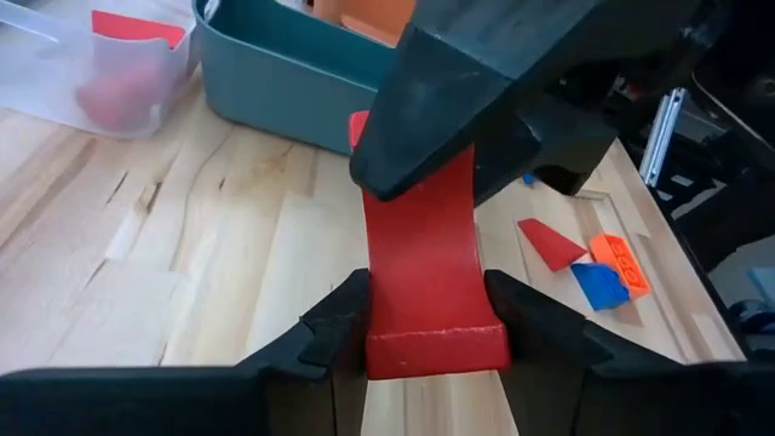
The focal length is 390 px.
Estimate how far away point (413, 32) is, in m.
0.088
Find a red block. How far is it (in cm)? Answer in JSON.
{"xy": [558, 250], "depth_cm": 37.0}
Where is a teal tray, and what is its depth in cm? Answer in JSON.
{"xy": [294, 70], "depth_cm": 27.0}
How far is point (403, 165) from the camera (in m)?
0.086
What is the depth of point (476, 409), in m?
0.255
